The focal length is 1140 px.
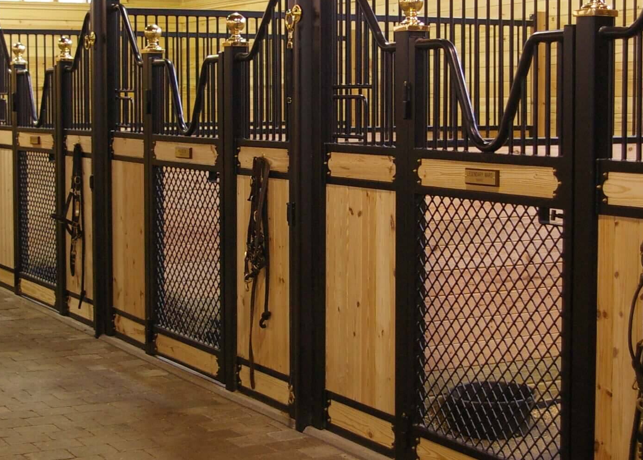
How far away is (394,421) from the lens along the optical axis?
14.5ft

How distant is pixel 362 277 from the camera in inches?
180

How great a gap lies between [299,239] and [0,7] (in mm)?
12191

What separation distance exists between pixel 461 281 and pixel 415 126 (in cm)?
64

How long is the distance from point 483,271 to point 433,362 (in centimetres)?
40

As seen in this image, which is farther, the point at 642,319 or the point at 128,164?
the point at 128,164

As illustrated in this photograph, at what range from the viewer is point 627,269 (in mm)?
3299

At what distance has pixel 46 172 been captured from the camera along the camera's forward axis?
793 cm

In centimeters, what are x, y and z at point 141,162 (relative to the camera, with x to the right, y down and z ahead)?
(-101, -38, 648)

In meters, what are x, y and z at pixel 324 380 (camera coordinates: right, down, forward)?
(0.01, 0.63, 4.88)

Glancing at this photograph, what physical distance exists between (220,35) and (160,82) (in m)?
1.80

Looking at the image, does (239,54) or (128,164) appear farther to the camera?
(128,164)

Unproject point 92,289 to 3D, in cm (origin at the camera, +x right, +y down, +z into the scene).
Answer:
(-142, 36, 718)

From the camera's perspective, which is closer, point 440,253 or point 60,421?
point 440,253

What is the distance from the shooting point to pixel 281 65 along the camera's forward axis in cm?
525

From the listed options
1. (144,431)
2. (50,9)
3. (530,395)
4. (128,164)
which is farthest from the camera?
(50,9)

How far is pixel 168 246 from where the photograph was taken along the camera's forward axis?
6.36 m

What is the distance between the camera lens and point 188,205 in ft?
20.1

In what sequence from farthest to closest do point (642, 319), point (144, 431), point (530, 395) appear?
point (144, 431) → point (530, 395) → point (642, 319)

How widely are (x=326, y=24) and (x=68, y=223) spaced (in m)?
3.12

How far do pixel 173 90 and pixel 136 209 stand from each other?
2.71 ft

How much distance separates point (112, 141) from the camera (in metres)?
6.85

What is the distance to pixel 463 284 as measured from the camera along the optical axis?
14.9ft
